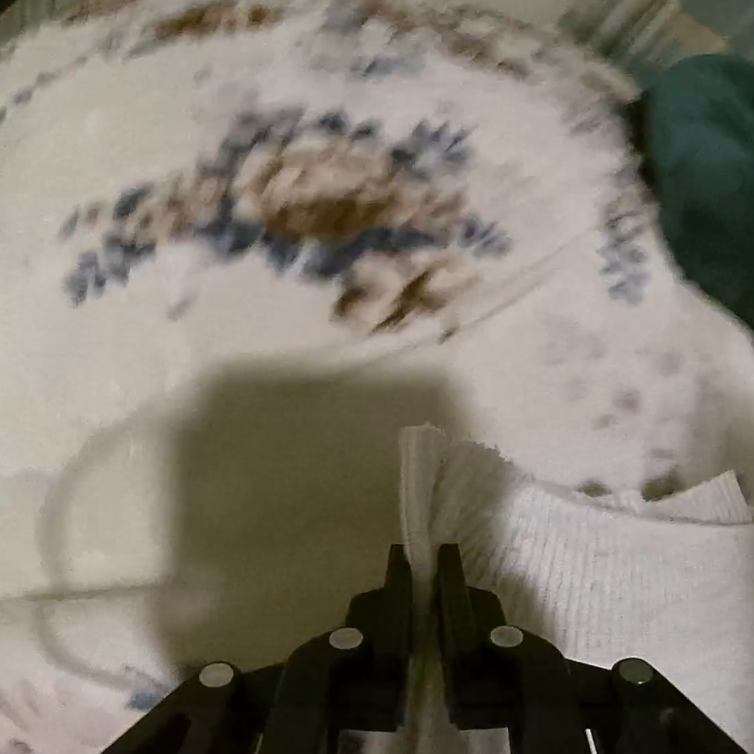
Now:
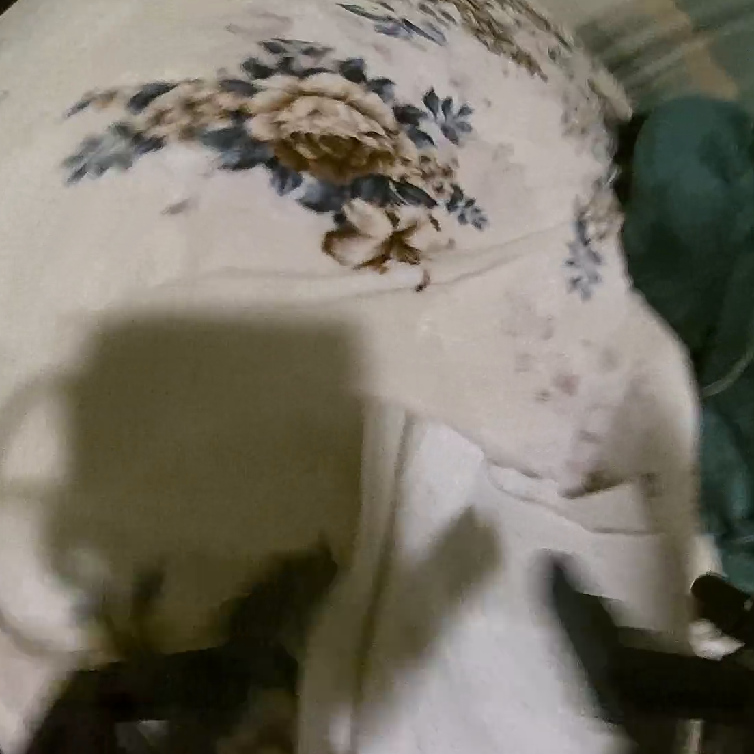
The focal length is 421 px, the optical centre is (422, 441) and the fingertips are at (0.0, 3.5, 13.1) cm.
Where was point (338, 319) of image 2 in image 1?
[365, 386]
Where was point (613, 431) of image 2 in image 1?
[688, 441]
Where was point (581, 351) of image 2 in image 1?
[637, 362]
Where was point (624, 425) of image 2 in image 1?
[699, 431]
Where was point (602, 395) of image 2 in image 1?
[669, 405]
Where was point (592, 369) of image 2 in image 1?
[653, 378]
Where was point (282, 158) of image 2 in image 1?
[276, 233]
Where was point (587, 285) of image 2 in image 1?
[632, 289]
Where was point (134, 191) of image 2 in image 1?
[135, 299]
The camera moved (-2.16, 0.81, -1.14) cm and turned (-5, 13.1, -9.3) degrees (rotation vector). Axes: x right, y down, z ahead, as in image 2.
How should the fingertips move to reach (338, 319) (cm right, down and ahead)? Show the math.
Same point in image 1: (365, 386)
Lens distortion: small
With the camera's turn undone = (365, 386) rotated by (5, -13.1, 9.3) degrees = (274, 326)
Parallax in x = 274 - 338 = -64 px
Pixels from centre = 274 - 422 = -148 px
Depth = (focal length × move right - pixels from centre × move ahead) / parallax = (421 × (-2.16) - (-148) × (-1.14)) / (-64) = (-909.36 - 168.72) / (-64) = -1078.08 / (-64) = 16.8 cm
Right of the camera ≈ -3.5 cm
Down from the camera ≈ -5.1 cm
From the fingertips = (right, down, depth) - fingertips = (-3.5, -5.1, 16.8) - (0.0, 3.5, 13.1) = (-3.5, -8.6, 3.7) cm
Between the fingers? no
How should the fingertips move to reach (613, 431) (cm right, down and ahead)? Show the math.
Same point in image 1: (688, 441)
Lens distortion: too large to triangulate
Estimated depth ≈ 28.8 cm
Right of the camera ≈ 14.1 cm
Down from the camera ≈ -0.8 cm
From the fingertips = (right, down, depth) - fingertips = (14.1, -0.8, 28.8) - (0.0, 3.5, 13.1) = (14.1, -4.3, 15.7) cm
Between the fingers? no
